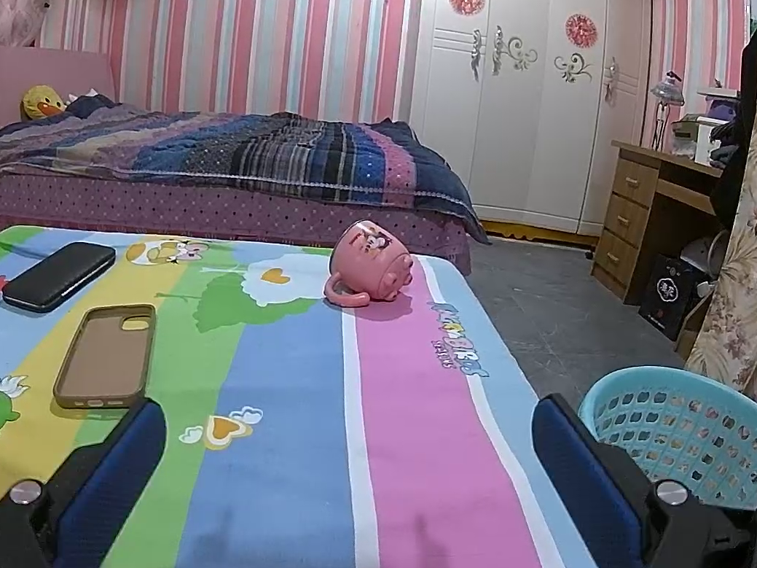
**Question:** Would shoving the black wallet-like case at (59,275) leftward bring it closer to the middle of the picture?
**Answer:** no

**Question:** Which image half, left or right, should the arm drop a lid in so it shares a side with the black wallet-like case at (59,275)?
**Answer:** left

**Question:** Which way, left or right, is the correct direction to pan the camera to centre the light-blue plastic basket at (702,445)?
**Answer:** right

